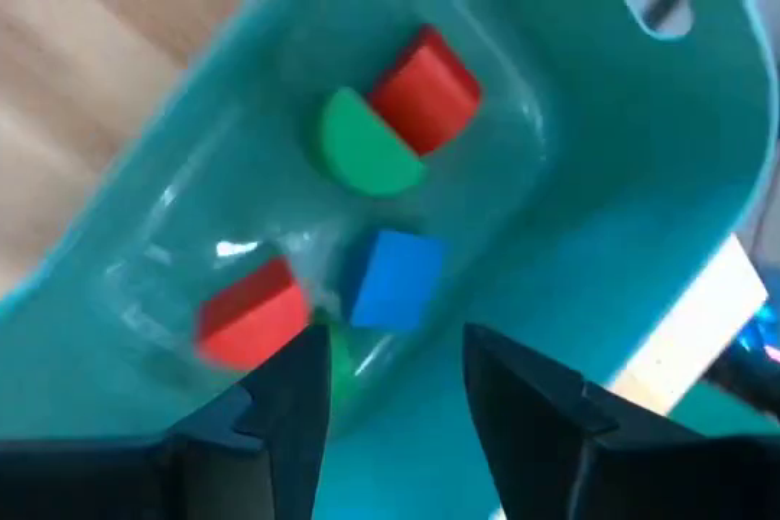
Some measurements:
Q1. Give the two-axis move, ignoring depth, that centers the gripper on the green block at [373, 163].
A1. left by 0.2 in, up by 1.2 in

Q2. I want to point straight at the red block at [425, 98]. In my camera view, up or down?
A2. up

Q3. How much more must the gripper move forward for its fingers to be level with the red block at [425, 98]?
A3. 3.1 in

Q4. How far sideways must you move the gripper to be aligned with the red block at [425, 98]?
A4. right by 0.5 in

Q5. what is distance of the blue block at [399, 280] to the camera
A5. 7.1 in

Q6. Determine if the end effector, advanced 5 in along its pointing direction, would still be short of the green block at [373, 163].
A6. no

